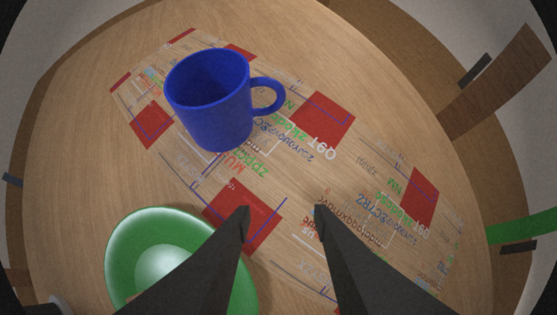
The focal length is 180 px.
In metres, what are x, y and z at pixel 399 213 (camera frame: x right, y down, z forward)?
(0.159, 0.074, 0.200)

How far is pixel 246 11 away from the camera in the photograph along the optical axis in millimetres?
356

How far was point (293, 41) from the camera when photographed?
0.31 metres

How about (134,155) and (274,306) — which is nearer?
(274,306)

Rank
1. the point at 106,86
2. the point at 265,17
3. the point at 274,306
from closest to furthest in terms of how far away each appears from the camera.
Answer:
the point at 274,306 < the point at 106,86 < the point at 265,17

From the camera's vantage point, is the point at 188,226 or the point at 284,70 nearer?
the point at 188,226

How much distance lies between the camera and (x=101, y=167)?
0.625 ft

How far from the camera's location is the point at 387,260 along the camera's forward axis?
0.581 ft

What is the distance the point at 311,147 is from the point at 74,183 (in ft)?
1.30

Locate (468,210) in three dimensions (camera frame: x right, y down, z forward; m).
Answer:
(0.363, 0.101, 0.207)

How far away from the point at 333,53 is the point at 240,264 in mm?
366

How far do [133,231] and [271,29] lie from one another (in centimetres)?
42.0

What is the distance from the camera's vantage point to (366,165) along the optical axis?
222 mm

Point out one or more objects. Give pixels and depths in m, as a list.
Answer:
- mug (212, 85): 0.212 m
- plate (161, 251): 0.160 m

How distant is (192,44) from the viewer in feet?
0.96

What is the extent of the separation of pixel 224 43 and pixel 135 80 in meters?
0.19

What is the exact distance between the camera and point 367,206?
202 mm

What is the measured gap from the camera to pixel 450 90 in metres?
1.55
